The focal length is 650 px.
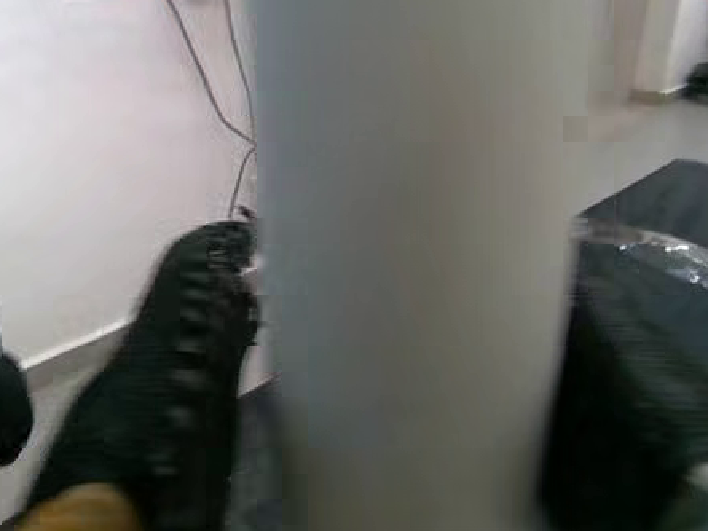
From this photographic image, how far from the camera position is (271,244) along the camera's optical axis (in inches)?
2.59

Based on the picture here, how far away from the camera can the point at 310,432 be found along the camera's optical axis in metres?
0.07

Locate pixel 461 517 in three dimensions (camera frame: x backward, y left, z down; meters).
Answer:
(-0.070, -0.011, 0.026)

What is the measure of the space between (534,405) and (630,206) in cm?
65.1

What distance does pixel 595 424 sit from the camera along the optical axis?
6.6 centimetres

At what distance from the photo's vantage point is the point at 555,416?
0.07 meters

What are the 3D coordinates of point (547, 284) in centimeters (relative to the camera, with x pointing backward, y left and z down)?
(-6.2, -1.8, 0.2)

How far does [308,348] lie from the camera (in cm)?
6.6

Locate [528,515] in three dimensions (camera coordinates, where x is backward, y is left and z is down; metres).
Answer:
(-0.074, -0.019, 0.027)

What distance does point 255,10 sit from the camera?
0.06m

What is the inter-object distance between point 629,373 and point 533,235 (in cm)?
1.7

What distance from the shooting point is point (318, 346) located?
0.215 ft

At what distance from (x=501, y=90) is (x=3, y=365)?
152mm

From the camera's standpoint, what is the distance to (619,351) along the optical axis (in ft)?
0.22

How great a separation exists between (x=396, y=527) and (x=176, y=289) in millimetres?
35

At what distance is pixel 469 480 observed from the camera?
68mm

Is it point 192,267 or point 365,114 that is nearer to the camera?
point 365,114

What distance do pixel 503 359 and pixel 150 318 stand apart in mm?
36
